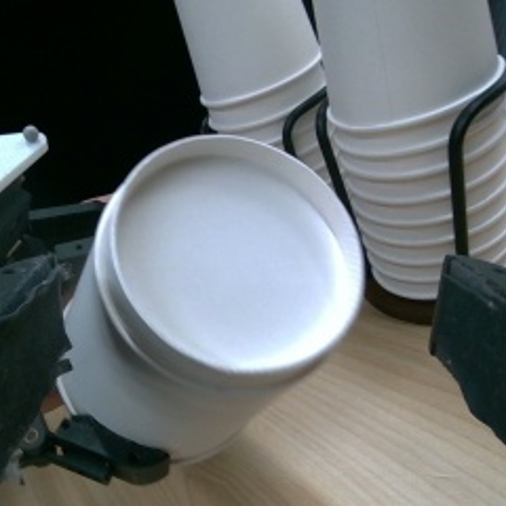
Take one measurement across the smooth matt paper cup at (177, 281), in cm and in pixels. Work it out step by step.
Actual size ≈ 5.5 cm
Edges: (96, 241), (324, 355)
Size in pixels = √((324 − 96)² + (355 − 241)²) = 255 px
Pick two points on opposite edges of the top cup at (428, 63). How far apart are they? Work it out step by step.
Actual size ≈ 7.9 cm
Edges: (325, 63), (498, 63)
Size in pixels = 498 − 325 = 173 px
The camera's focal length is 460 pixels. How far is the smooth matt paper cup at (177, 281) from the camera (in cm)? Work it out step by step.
Depth = focal length × actual size ÷ size in pixels = 460 × 5.5 ÷ 255 = 9.9 cm
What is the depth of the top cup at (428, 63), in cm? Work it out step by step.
Depth = focal length × actual size ÷ size in pixels = 460 × 7.9 ÷ 173 = 21.0 cm
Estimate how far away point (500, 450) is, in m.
0.203
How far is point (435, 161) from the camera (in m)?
0.221
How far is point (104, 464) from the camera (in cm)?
15.4
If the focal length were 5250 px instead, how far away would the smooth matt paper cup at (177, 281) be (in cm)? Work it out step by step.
Depth = focal length × actual size ÷ size in pixels = 5250 × 5.5 ÷ 255 = 113.2 cm
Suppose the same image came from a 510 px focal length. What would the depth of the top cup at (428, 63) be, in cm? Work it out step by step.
Depth = focal length × actual size ÷ size in pixels = 510 × 7.9 ÷ 173 = 23.3 cm
